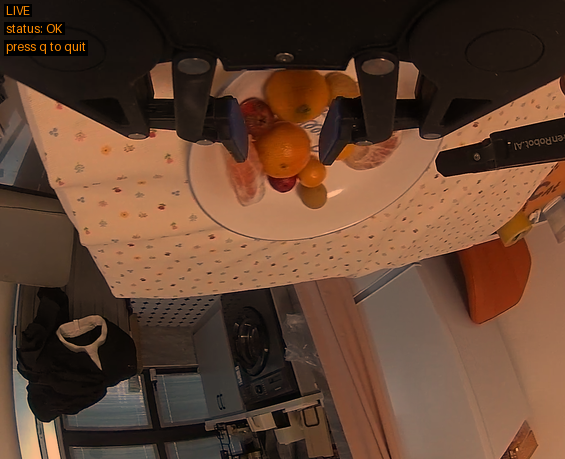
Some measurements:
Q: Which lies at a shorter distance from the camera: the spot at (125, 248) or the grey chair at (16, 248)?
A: the spot at (125, 248)
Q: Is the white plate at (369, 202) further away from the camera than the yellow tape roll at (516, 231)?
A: no
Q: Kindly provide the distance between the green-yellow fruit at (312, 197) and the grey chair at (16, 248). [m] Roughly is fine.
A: roughly 0.87 m
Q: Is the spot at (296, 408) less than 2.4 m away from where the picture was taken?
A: yes
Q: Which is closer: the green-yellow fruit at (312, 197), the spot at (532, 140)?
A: the spot at (532, 140)
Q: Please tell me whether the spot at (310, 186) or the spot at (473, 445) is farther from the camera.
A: the spot at (473, 445)
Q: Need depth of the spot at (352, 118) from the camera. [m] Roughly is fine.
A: roughly 0.09 m
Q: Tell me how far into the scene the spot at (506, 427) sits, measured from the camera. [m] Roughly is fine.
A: roughly 0.79 m
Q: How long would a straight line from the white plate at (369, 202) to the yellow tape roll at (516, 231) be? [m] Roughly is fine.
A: roughly 0.45 m
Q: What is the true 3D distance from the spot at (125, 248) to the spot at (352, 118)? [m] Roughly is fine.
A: roughly 0.29 m
